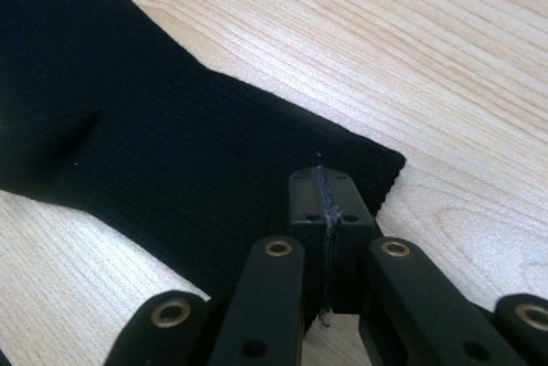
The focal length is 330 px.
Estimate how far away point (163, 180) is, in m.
0.12
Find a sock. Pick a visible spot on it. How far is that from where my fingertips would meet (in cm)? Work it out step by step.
Where the fingertips would meet: at (310, 202), depth ≈ 11.2 cm
Sock: at (137, 139), depth ≈ 13.0 cm
Forward = object depth - fingertip depth = 13.0 - 11.2 = 1.8 cm
Right of the fingertips ≈ -6.6 cm
Down from the fingertips ≈ -2.4 cm
Distance = √(forward² + right² + down²) = √(1.8² + (-6.6)² + (-2.4)²) = 7.2 cm
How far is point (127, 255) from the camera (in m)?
0.12
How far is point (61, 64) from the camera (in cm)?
15.0
